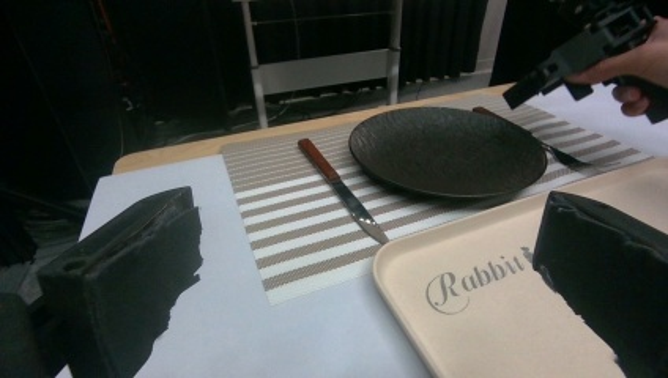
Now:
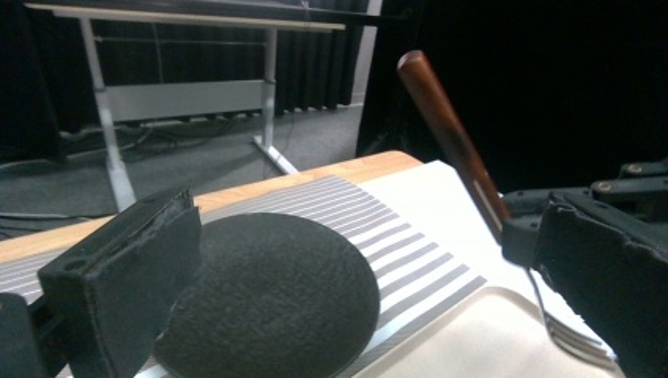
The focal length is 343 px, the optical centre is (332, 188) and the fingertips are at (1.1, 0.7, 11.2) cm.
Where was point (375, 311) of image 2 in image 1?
[544, 165]
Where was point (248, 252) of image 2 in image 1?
[420, 131]
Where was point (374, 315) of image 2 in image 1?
[543, 168]
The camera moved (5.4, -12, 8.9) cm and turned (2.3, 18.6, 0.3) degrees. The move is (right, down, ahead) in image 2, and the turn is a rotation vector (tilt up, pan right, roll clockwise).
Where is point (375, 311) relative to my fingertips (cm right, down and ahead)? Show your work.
Same point in image 1: (544, 165)
Lens distortion: small
Without the rotation = (544, 165) rotated by (-2.3, -18.6, -0.3) degrees = (412, 180)
Disparity in y = 180 - 311 = -131 px
Pixels from centre = 180 - 188 = -8 px
Depth = (focal length · move down - pixels from centre · move ahead) / disparity = (343 · (-12) - (-8) · 8.9) / (-131) = (-4116 - (-71.2)) / (-131) = -4044.8 / (-131) = 30.9 cm
Right of the camera = (x - centre x) · depth / focal length = (375 - 332) · 30.9 / 343 = 3.9 cm
Down from the camera = (y - centre y) · depth / focal length = (311 - 188) · 30.9 / 343 = 11.1 cm
From the fingertips = (right, down, depth) - fingertips = (3.9, 11.1, 30.9) - (1.1, 0.7, 11.2) = (2.8, 10.4, 19.7) cm
If I closed now, would that point be between the fingertips? no
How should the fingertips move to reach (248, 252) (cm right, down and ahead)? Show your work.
Same point in image 1: (420, 131)
Lens distortion: small
Without the rotation = (420, 131) rotated by (-2.3, -18.6, -0.3) degrees = (306, 146)
Disparity in y = 146 - 252 = -106 px
Pixels from centre = 146 - 188 = -42 px
Depth = (focal length · move down - pixels from centre · move ahead) / disparity = (343 · (-12) - (-42) · 8.9) / (-106) = (-4116 - (-373.8)) / (-106) = -3742.2 / (-106) = 35.3 cm
Right of the camera ≈ -8.8 cm
Down from the camera ≈ 6.7 cm
From the fingertips = (right, down, depth) - fingertips = (-8.8, 6.7, 35.3) - (1.1, 0.7, 11.2) = (-9.9, 6.0, 24.1) cm
If I closed now, would that point be between the fingertips? no
